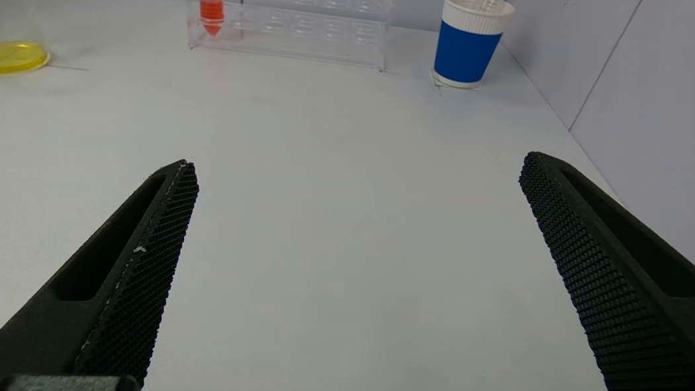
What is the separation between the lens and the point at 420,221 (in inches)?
12.58

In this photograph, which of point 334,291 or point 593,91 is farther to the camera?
point 593,91

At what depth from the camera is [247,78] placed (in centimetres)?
45.8

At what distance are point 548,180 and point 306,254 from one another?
0.619 ft

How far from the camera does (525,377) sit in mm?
235

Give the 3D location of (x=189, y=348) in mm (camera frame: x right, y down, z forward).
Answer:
(-82, 79, 218)

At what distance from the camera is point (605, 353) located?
9.0 centimetres

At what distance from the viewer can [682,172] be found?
12.57 inches

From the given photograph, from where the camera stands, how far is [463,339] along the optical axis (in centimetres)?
24.8

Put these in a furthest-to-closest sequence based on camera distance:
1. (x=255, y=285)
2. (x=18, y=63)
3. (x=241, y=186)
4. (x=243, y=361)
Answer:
(x=18, y=63) → (x=241, y=186) → (x=255, y=285) → (x=243, y=361)

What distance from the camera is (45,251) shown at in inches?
9.82

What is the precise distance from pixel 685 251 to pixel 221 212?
32.5 cm

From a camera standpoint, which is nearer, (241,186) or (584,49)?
(241,186)

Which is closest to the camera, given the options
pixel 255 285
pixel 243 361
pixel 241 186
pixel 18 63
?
pixel 243 361

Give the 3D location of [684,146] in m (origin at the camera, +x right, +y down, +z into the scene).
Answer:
(0.241, -0.035, 0.318)

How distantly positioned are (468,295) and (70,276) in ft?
0.777

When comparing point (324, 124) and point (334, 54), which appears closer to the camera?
point (324, 124)

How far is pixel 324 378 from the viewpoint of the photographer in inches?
8.56

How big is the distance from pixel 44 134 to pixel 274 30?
0.287 meters

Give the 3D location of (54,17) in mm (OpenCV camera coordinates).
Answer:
(-373, -227, 520)

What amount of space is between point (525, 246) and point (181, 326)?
237 mm

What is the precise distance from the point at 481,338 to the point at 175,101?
1.093 feet

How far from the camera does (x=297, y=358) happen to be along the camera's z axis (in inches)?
8.81
